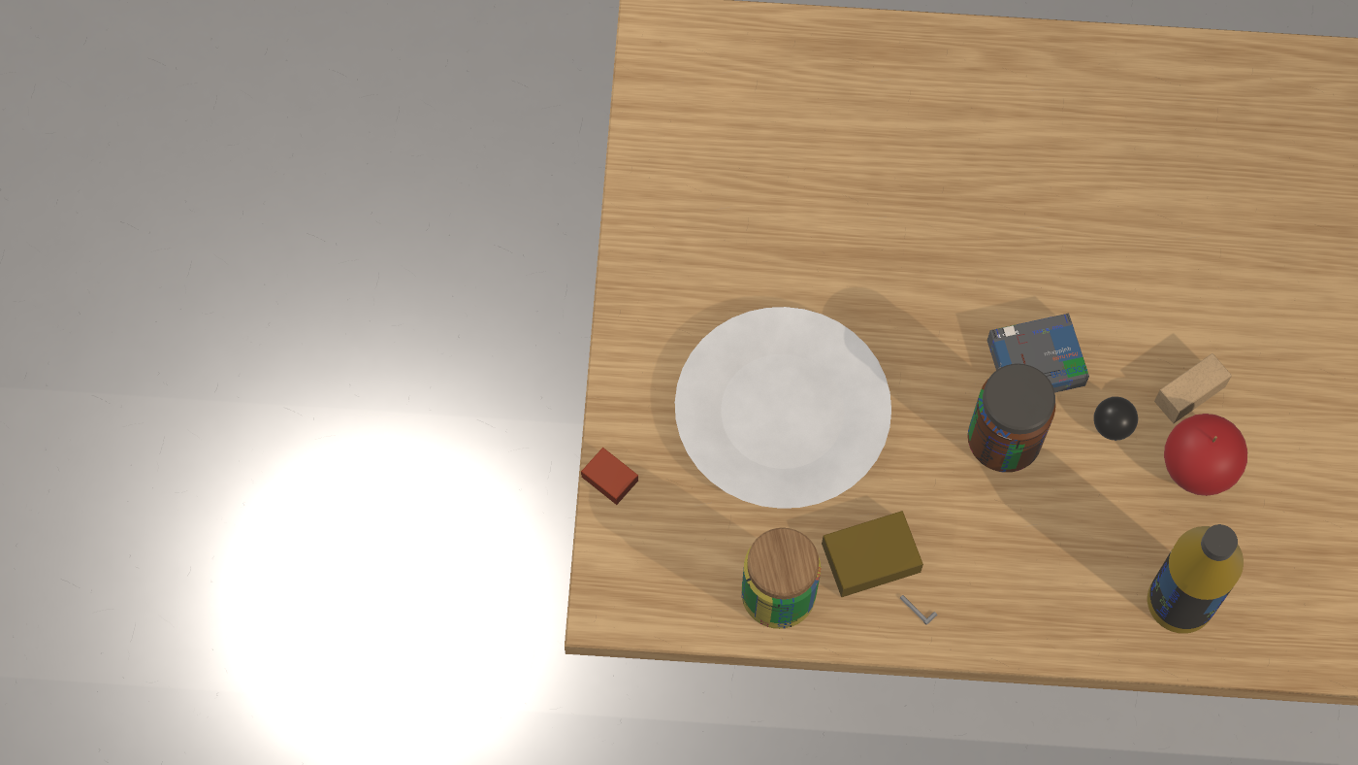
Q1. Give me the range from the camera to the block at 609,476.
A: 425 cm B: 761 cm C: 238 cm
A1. C

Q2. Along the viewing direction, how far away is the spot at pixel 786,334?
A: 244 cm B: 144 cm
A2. A

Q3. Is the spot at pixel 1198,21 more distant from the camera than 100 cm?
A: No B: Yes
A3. B

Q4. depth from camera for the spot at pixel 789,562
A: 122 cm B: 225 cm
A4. B

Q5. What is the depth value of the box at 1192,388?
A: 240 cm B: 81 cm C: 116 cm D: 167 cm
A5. A

